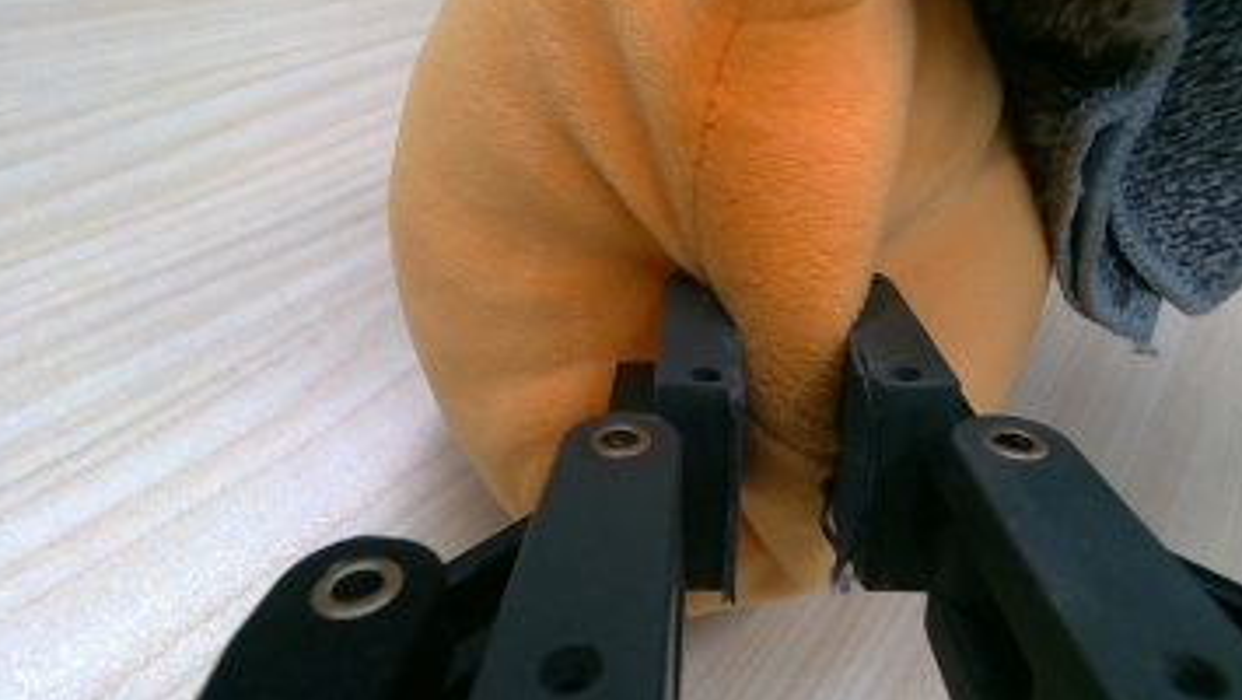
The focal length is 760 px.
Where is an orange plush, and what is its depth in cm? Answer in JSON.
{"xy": [704, 99], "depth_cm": 7.7}
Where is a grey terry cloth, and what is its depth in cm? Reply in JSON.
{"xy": [1215, 15], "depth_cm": 11.9}
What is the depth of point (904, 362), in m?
0.078
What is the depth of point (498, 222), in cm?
9.4
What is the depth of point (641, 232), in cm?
9.1
